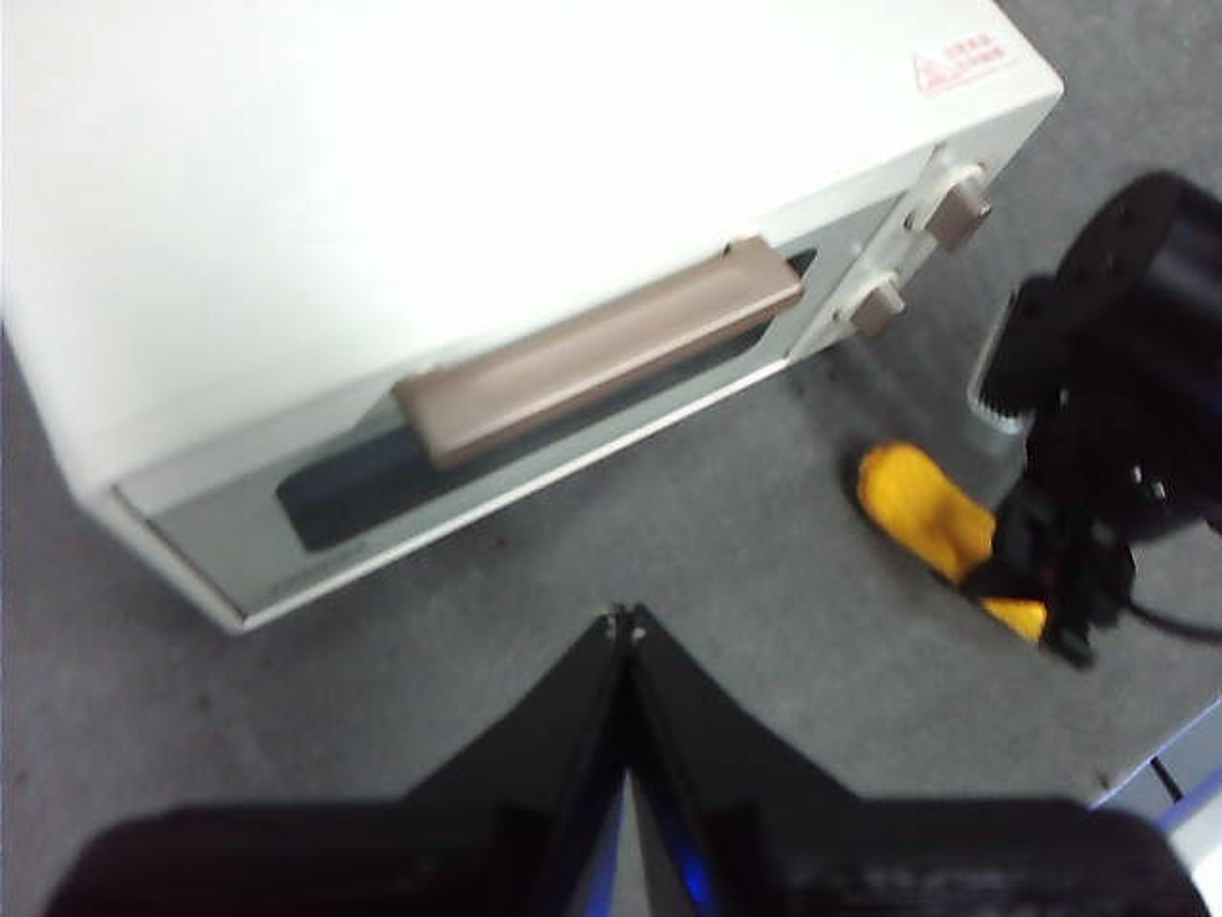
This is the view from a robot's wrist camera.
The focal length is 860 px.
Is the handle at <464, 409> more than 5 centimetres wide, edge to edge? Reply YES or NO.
NO
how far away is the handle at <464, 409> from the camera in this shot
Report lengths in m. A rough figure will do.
Estimated at 0.25 metres.
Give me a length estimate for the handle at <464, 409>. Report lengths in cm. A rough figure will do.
Estimated 13 centimetres.
